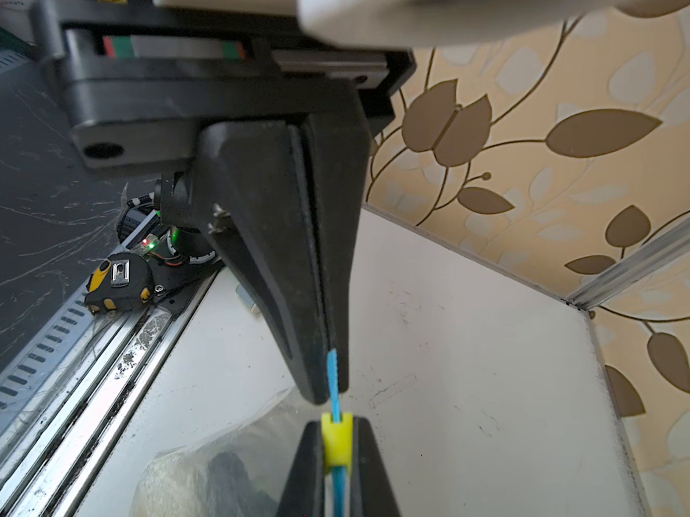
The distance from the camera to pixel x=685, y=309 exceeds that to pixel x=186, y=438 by 241mm.
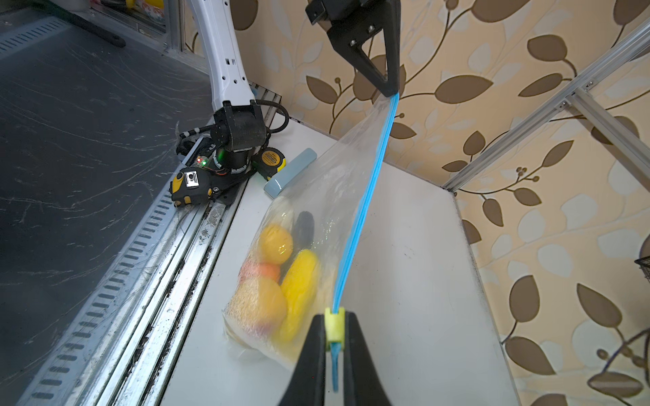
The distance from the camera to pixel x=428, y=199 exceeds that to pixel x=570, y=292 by 275mm.
